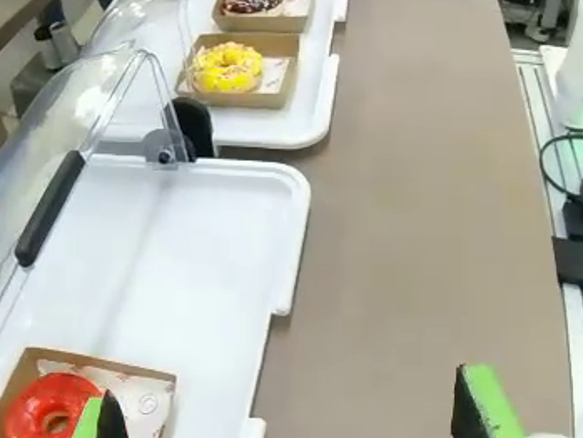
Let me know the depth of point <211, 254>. About 57.7 cm
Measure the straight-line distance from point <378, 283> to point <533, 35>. About 227.3 cm
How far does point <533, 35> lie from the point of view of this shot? About 242.2 cm
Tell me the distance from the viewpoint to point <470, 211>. About 61.1 cm
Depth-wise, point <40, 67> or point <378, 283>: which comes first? Point <378, 283>
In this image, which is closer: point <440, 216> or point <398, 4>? Point <440, 216>
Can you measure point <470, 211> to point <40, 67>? About 151.6 cm
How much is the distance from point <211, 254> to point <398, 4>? About 54.5 cm
